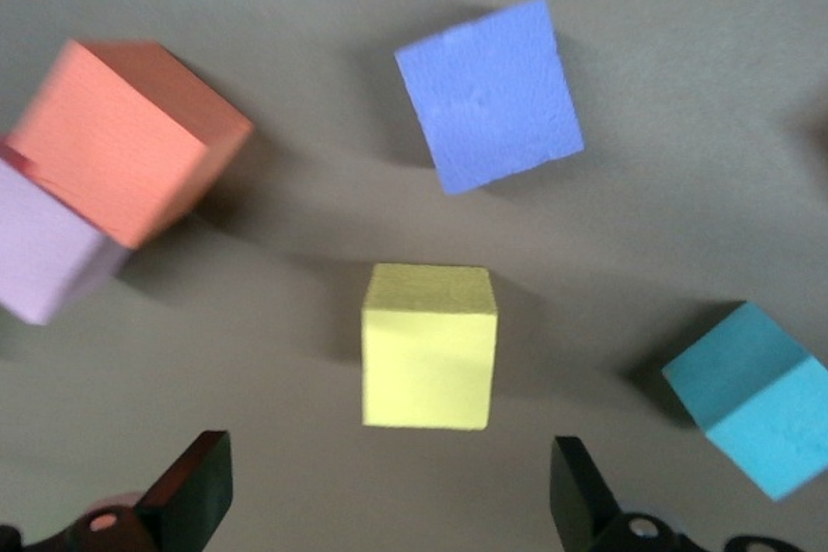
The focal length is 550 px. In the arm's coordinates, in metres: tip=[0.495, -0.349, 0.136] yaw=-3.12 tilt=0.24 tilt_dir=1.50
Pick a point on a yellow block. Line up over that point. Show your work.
Yellow block: at (428, 345)
Where the gripper would land: (406, 339)
Offset right in the image ≈ 0.010 m
Offset up in the image ≈ -0.002 m
Image right, in the arm's axes = (cos(yaw), sin(yaw)) = (cos(-3.12), sin(-3.12)) = (-1.000, -0.022)
Image up, in the arm's axes = (-sin(yaw), cos(yaw)) = (0.022, -1.000)
Move = offset right · image right + offset up · image up = 0.010 · (-1.000, -0.022) + (-0.002) · (0.022, -1.000) = (-0.010, 0.002) m
New position = tip + move = (0.495, -0.349) + (-0.010, 0.002) = (0.485, -0.347) m
Distance to move = √((-0.010)² + 0.002²) = 0.010 m
Lined up before moving (within 0.02 m)? 0.010 < 0.02, so yes
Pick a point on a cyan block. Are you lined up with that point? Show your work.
Cyan block: at (765, 399)
Where the gripper would land: (406, 339)
Offset right in the image ≈ 0.168 m
Offset up in the image ≈ -0.037 m
Image right, in the arm's axes = (cos(yaw), sin(yaw)) = (cos(-3.12), sin(-3.12)) = (-1.000, -0.022)
Image up, in the arm's axes = (-sin(yaw), cos(yaw)) = (0.022, -1.000)
Move = offset right · image right + offset up · image up = 0.168 · (-1.000, -0.022) + (-0.037) · (0.022, -1.000) = (-0.169, 0.033) m
New position = tip + move = (0.495, -0.349) + (-0.169, 0.033) = (0.326, -0.316) m
Distance to move = √((-0.169)² + 0.033²) = 0.172 m
Lined up (within 0.02 m)? 0.172 ≥ 0.02, so no
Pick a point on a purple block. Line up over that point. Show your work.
Purple block: at (32, 236)
Where the gripper would land: (406, 339)
Offset right in the image ≈ -0.156 m
Offset up in the image ≈ 0.051 m
Image right, in the arm's axes = (cos(yaw), sin(yaw)) = (cos(-3.12), sin(-3.12)) = (-1.000, -0.022)
Image up, in the arm's axes = (-sin(yaw), cos(yaw)) = (0.022, -1.000)
Move = offset right · image right + offset up · image up = -0.156 · (-1.000, -0.022) + 0.051 · (0.022, -1.000) = (0.157, -0.048) m
New position = tip + move = (0.495, -0.349) + (0.157, -0.048) = (0.652, -0.397) m
Distance to move = √(0.157² + (-0.048)²) = 0.164 m
Lined up before moving (within 0.02 m)? 0.164 ≥ 0.02, so no
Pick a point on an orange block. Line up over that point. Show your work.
Orange block: at (128, 142)
Where the gripper would land: (406, 339)
Offset right in the image ≈ -0.107 m
Offset up in the image ≈ 0.089 m
Image right, in the arm's axes = (cos(yaw), sin(yaw)) = (cos(-3.12), sin(-3.12)) = (-1.000, -0.022)
Image up, in the arm's axes = (-sin(yaw), cos(yaw)) = (0.022, -1.000)
Move = offset right · image right + offset up · image up = -0.107 · (-1.000, -0.022) + 0.089 · (0.022, -1.000) = (0.109, -0.087) m
New position = tip + move = (0.495, -0.349) + (0.109, -0.087) = (0.604, -0.436) m
Distance to move = √(0.109² + (-0.087)²) = 0.139 m
Lined up before moving (within 0.02 m)? 0.139 ≥ 0.02, so no
